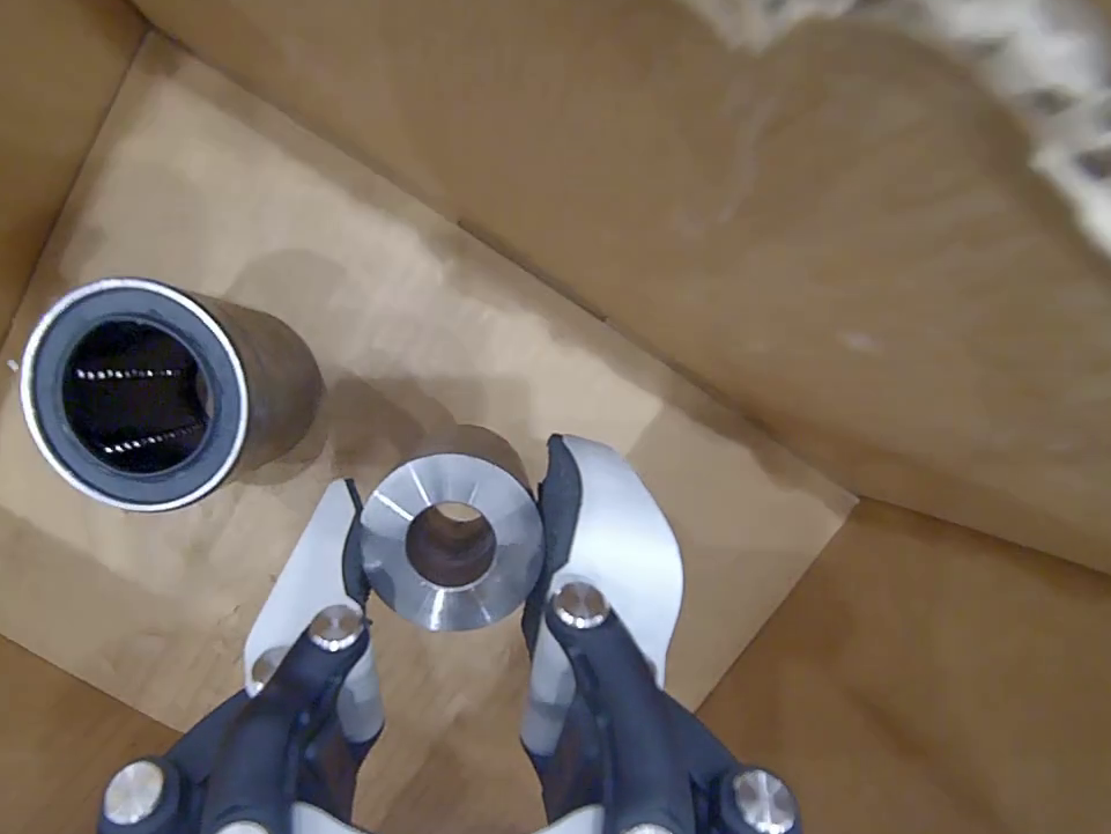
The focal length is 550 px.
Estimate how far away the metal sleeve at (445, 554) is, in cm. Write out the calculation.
Real size ≈ 3.5 cm
Endpoints: (426, 628), (472, 456)
Apparent size = √((472 - 426)² + (628 - 456)²) = 178 px
Distance = focal length × real size / apparent size = 550 × 3.5 / 178 = 10.8 cm
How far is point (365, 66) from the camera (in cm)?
10.3
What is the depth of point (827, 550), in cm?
19.6
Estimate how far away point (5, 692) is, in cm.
18.2
